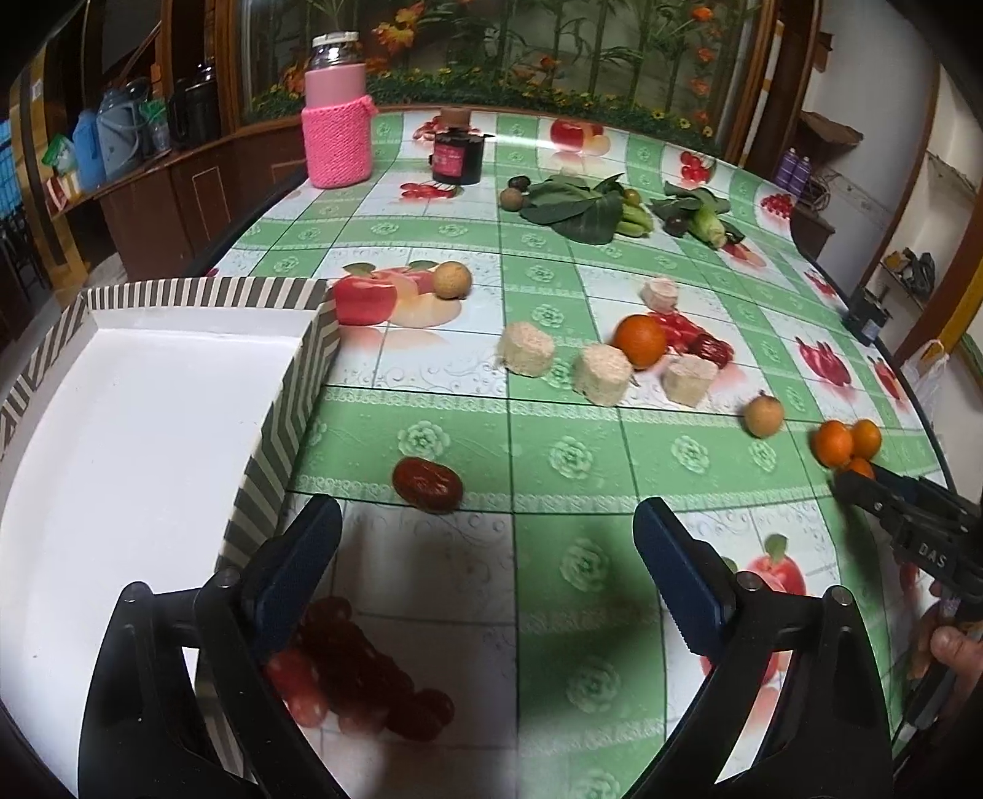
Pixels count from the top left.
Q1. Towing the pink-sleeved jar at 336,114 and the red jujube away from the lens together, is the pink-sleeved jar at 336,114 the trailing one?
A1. no

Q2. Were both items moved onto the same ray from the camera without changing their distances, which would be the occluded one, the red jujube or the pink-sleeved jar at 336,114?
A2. the pink-sleeved jar

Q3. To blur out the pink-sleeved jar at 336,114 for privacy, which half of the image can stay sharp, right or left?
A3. right

